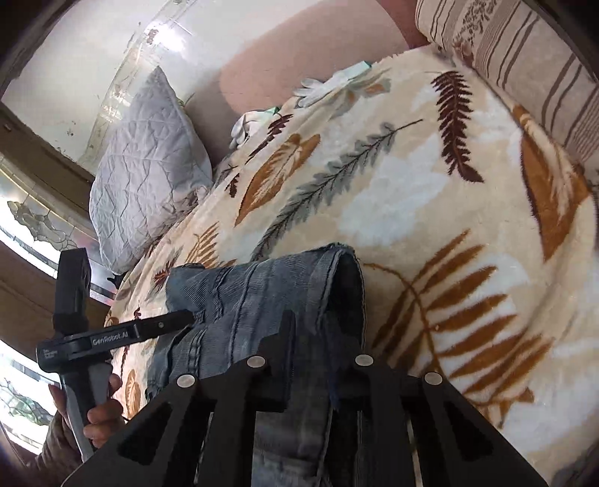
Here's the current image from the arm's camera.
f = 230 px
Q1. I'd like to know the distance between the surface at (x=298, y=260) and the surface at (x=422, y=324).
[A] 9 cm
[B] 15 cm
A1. A

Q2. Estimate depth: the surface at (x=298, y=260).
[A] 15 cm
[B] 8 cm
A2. A

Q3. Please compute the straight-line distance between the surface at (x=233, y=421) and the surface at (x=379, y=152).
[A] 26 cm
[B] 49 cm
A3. A

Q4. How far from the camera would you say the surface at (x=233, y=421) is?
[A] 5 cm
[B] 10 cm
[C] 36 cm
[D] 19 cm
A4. A

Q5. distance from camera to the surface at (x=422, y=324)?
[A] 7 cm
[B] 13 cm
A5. B

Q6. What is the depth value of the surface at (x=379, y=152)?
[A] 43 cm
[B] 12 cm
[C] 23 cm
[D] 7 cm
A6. C

